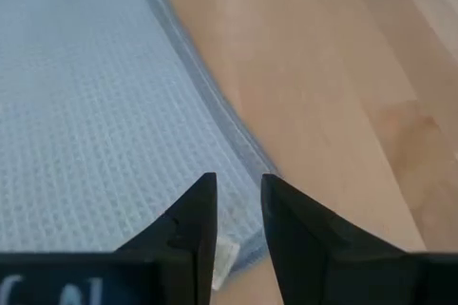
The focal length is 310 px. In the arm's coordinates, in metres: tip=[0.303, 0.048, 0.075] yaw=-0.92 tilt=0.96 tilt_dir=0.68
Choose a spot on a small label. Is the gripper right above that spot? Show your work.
Small label: pixel (228, 249)
Spot straight below the gripper: (242, 250)
Gap right in the picture ≈ -0.009 m
Gap up in the picture ≈ 0.000 m
Picture right, in the arm's axes = (cos(yaw), sin(yaw)) = (cos(-0.92), sin(-0.92)) = (0.606, -0.796)
Picture up, in the arm's axes = (-sin(yaw), cos(yaw)) = (0.796, 0.606)
Move = gap right × picture right + gap up × picture up = -0.009 × (0.606, -0.796) + 0.000 × (0.796, 0.606) = (-0.005, 0.007) m
New position = tip + move = (0.303, 0.048) + (-0.005, 0.007) = (0.298, 0.055) m
Length of the move = √((-0.005)² + 0.007²) = 0.009 m
Lined up (within 0.02 m)? 0.009 < 0.02, so yes
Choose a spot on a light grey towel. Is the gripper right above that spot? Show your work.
Light grey towel: pixel (88, 122)
Spot straight below the gripper: (242, 250)
Gap right in the picture ≈ -0.110 m
Gap up in the picture ≈ 0.093 m
Picture right, in the arm's axes = (cos(yaw), sin(yaw)) = (cos(-0.92), sin(-0.92)) = (0.606, -0.796)
Picture up, in the arm's axes = (-sin(yaw), cos(yaw)) = (0.796, 0.606)
Move = gap right × picture right + gap up × picture up = -0.110 × (0.606, -0.796) + 0.093 × (0.796, 0.606) = (0.007, 0.144) m
New position = tip + move = (0.303, 0.048) + (0.007, 0.144) = (0.310, 0.192) m
Length of the move = √(0.007² + 0.144²) = 0.144 m
Lined up (within 0.02 m)? 0.144 ≥ 0.02, so no
